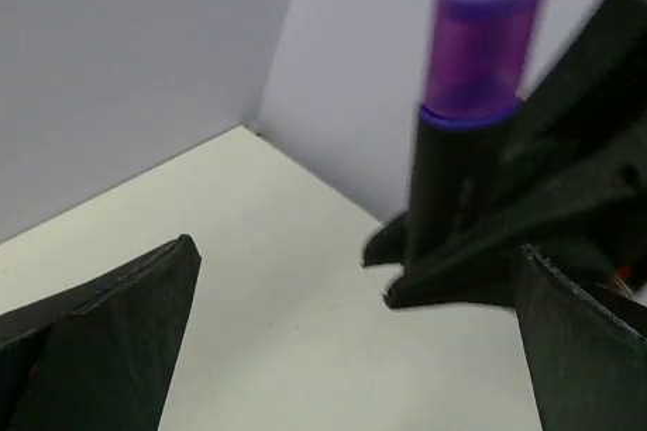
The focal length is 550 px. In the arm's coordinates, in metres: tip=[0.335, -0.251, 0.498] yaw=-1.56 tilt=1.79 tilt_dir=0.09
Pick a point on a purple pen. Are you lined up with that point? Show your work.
Purple pen: at (488, 0)
Going straight down, the gripper lands at: (353, 256)
Gap right in the image ≈ 0.003 m
Gap up in the image ≈ 0.000 m
Image right, in the arm's axes = (cos(yaw), sin(yaw)) = (cos(-1.56), sin(-1.56)) = (0.011, -1.000)
Image up, in the arm's axes = (-sin(yaw), cos(yaw)) = (1.000, 0.011)
Move = gap right × image right + gap up × image up = 0.003 × (0.011, -1.000) + 0.000 × (1.000, 0.011) = (0.000, -0.003) m
Target = tip + move = (0.335, -0.251) + (0.000, -0.003) = (0.335, -0.254) m
Distance to move = √(0.000² + (-0.003)²) = 0.003 m
Lined up (within 0.02 m)? 0.003 < 0.02, so yes
